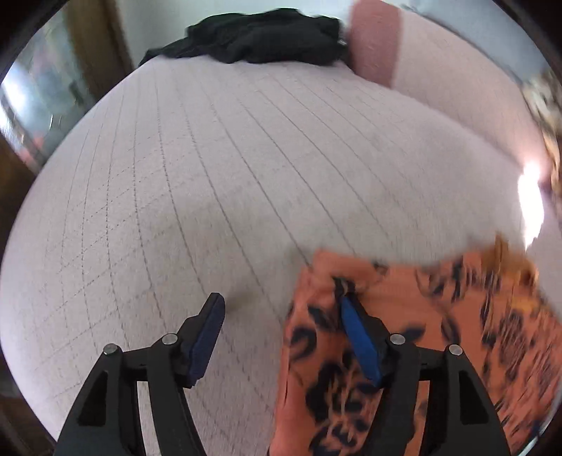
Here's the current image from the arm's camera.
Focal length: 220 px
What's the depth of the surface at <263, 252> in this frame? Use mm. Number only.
146
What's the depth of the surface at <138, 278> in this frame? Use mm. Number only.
134
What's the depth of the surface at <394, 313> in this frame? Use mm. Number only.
119
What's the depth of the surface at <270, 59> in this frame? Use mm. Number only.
252
